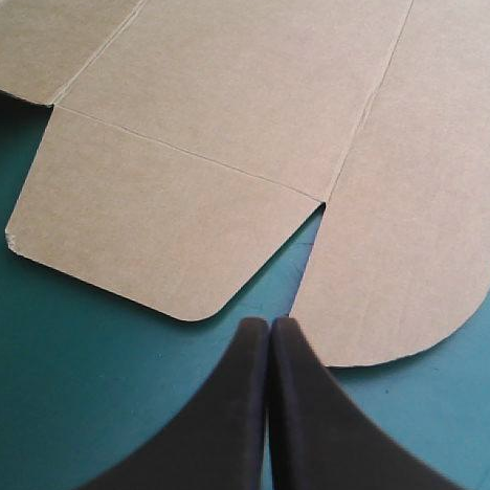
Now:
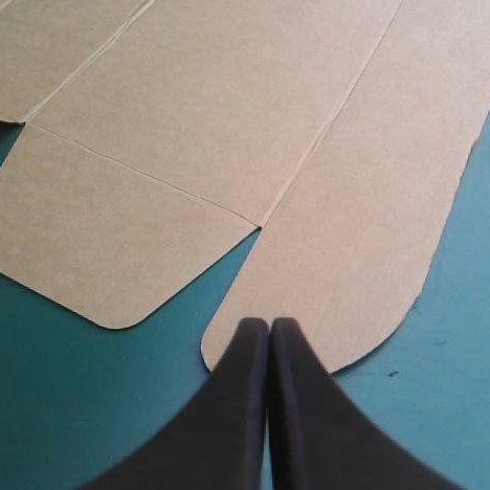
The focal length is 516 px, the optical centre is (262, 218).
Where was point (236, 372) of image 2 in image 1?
on the gripper
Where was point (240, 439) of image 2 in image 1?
on the gripper
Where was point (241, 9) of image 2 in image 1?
out of view
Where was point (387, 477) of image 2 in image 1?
on the gripper
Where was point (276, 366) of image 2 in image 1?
on the gripper
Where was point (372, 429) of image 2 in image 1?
on the gripper
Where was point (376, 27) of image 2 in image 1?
out of view
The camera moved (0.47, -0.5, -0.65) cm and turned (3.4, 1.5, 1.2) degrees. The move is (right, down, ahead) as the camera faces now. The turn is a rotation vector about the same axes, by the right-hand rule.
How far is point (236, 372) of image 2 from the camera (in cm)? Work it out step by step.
Match in image 1: it moves with the camera, so can't triangulate
Depth ≈ 9.2 cm
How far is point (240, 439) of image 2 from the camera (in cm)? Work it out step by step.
Match in image 1: it moves with the camera, so can't triangulate
Depth ≈ 7.2 cm
